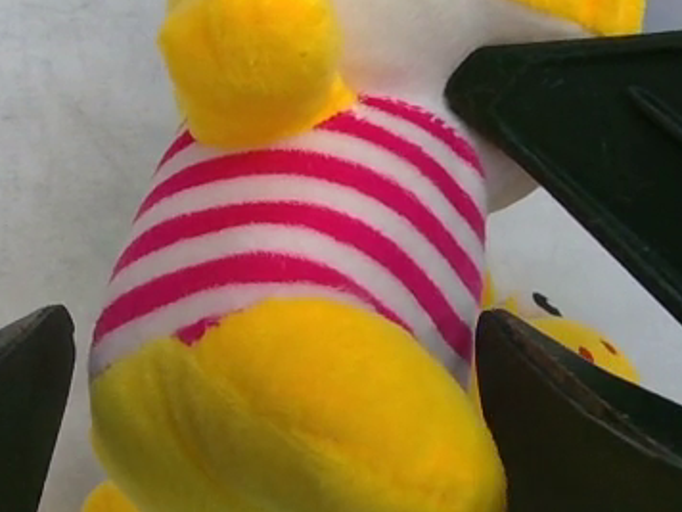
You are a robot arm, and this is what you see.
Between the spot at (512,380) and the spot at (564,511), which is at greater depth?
the spot at (512,380)
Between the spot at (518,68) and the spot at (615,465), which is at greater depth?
the spot at (518,68)
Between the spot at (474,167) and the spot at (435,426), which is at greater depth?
the spot at (474,167)
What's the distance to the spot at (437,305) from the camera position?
13.2 centimetres
